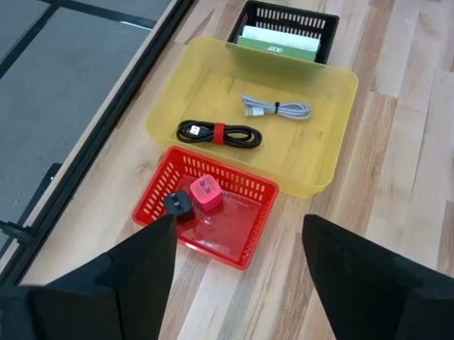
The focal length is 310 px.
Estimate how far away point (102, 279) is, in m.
0.06
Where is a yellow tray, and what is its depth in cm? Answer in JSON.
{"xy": [225, 70], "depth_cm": 52.4}
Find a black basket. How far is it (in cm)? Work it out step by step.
Location: (267, 15)
Edge pixels: (239, 18), (332, 40)
Span in the image = sqrt((332 - 239)**2 + (40 - 18)**2) = 96 px
Actual span ~ 15.6 cm
Depth = focal length * actual span / span in the image = 310 * 15.6 / 96 = 50.4 cm
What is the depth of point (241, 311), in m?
0.38
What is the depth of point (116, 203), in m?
0.45
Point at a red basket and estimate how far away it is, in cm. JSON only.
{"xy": [223, 233], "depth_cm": 41.7}
